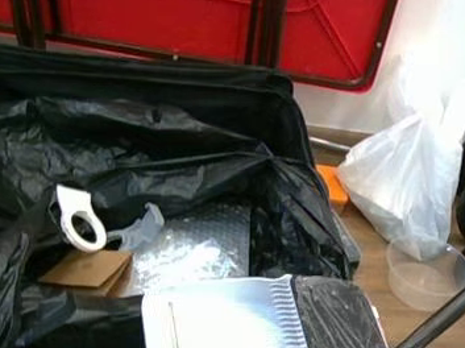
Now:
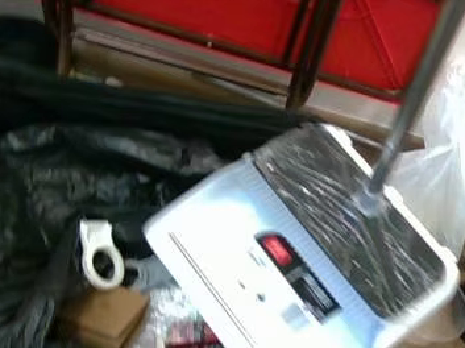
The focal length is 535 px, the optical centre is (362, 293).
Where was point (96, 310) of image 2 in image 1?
[79, 270]
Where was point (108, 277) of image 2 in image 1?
[89, 240]
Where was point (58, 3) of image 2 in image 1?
[32, 36]
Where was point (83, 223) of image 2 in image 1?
[60, 187]
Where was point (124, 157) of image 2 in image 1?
[95, 118]
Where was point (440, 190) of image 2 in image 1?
[416, 157]
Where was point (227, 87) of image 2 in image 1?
hidden
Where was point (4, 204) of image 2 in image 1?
out of view
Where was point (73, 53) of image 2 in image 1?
hidden
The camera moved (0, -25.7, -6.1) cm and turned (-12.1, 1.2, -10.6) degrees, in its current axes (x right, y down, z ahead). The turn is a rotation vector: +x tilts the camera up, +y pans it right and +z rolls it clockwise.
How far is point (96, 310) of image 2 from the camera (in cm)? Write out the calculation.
Same point in image 1: (79, 270)
Lens distortion: small
Corrected for the turn = (79, 270) rotated by (12.1, -1.2, 10.6) degrees = (72, 97)
Parallax in y = 97 - 310 = -213 px
Pixels from centre = 97 - 293 = -196 px
Depth = (focal length * move down - pixels from centre * move ahead) / parallax = (535 * (-25.7) - (-196) * (-6.1)) / (-213) = (-13749.5 - 1195.6) / (-213) = -14945.1 / (-213) = 70.2 cm
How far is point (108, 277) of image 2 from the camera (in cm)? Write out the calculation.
Same point in image 1: (89, 240)
Lens distortion: small
Corrected for the turn = (89, 240) rotated by (12.1, -1.2, 10.6) degrees = (85, 66)
Parallax in y = 66 - 277 = -211 px
Pixels from centre = 66 - 293 = -227 px
Depth = (focal length * move down - pixels from centre * move ahead) / parallax = (535 * (-25.7) - (-227) * (-6.1)) / (-211) = (-13749.5 - 1384.7) / (-211) = -15134.2 / (-211) = 71.7 cm
